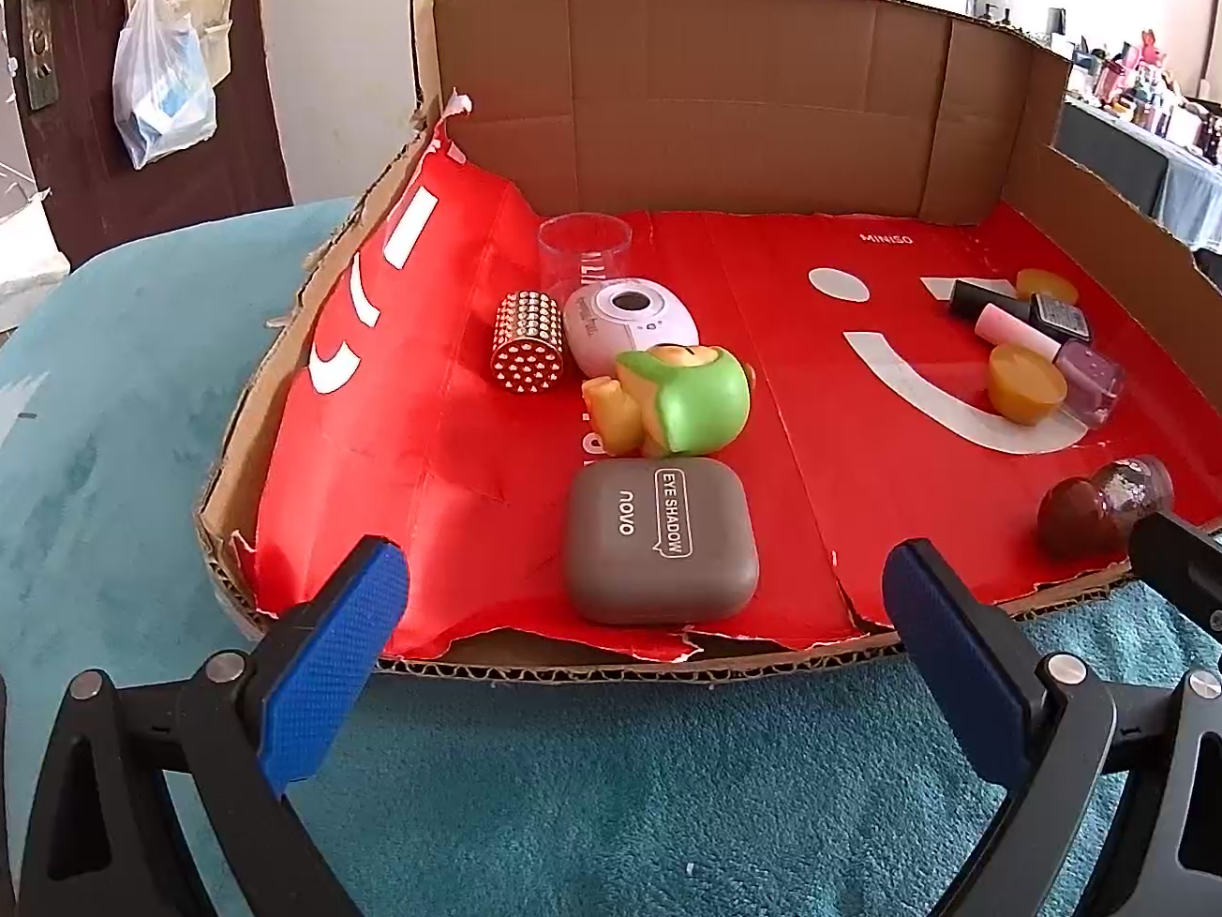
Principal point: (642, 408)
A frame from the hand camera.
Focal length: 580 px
quick one: x, y, z of the green duck toy from the camera in millimeters? axes x right, y down, z forward.
(11, 8, 156)
Where would the white round gadget be in the camera's coordinate system (x right, y down, z forward)? Give x, y, z in millimeters.
(-4, -19, 197)
Could you estimate the x, y, z coordinates of the studded cylinder relative to the camera? I'd like them in millimeters, and the axes are x right, y down, z forward.
(-38, -11, 192)
